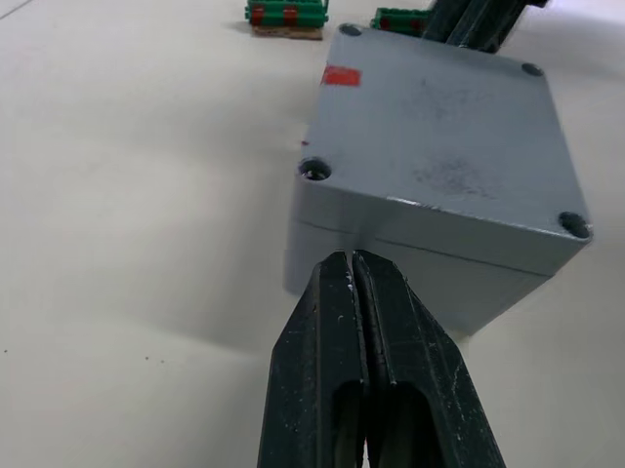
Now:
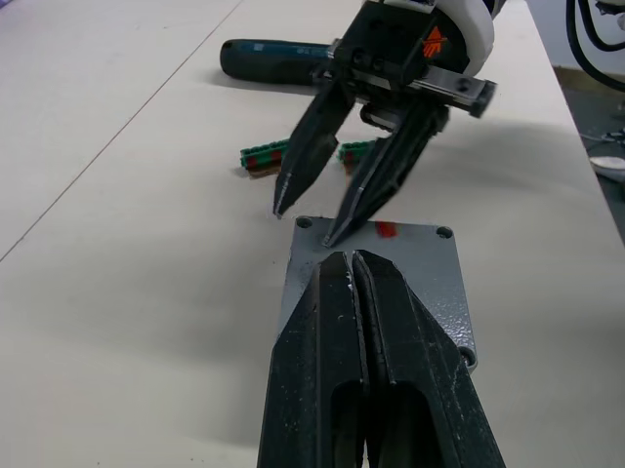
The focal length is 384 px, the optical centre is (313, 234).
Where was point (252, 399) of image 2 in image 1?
[242, 289]
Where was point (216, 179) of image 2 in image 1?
[209, 35]
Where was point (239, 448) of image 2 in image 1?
[221, 349]
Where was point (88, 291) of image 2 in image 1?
[19, 135]
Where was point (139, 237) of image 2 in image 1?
[99, 83]
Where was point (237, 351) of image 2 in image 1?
[225, 228]
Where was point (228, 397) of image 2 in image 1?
[208, 283]
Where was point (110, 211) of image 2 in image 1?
[63, 49]
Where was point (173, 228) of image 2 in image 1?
[147, 79]
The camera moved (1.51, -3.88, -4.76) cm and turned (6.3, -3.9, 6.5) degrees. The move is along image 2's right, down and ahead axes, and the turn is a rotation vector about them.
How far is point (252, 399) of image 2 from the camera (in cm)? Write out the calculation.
In image 1: (242, 289)
Lens distortion: small
With the camera's turn undone = (242, 289) rotated by (-6.3, 3.9, -6.5) degrees = (277, 339)
Shift in y = 339 - 399 = -60 px
Pixels from centre = 339 - 234 = 105 px
Depth = (focal length * move down - pixels from centre * move ahead) / shift = (384 * (-3.88) - 105 * (-4.76)) / (-60) = (-1489.92 - (-499.8)) / (-60) = -990.12 / (-60) = 16.5 cm
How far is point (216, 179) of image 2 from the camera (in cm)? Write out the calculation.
In image 1: (209, 35)
Lens distortion: small
With the camera's turn undone = (209, 35) rotated by (-6.3, 3.9, -6.5) degrees = (223, 99)
Shift in y = 99 - 179 = -80 px
Pixels from centre = 99 - 234 = -135 px
Depth = (focal length * move down - pixels from centre * move ahead) / shift = (384 * (-3.88) - (-135) * (-4.76)) / (-80) = (-1489.92 - 642.6) / (-80) = -2132.52 / (-80) = 26.7 cm
